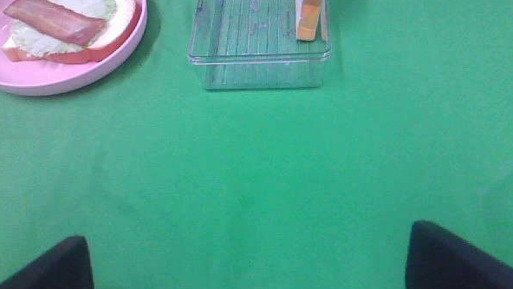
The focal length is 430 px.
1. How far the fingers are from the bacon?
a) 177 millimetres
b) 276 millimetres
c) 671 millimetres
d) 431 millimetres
d
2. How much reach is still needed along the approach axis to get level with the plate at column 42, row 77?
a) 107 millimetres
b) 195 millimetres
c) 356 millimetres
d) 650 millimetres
c
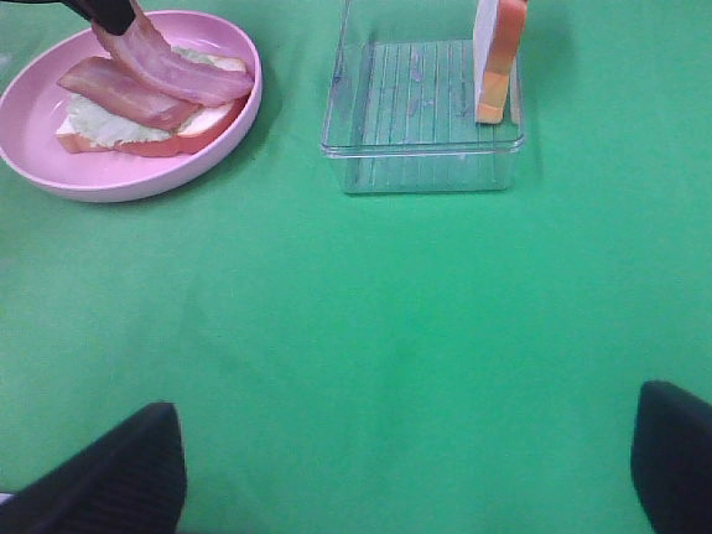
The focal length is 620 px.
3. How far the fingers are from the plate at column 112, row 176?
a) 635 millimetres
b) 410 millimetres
b
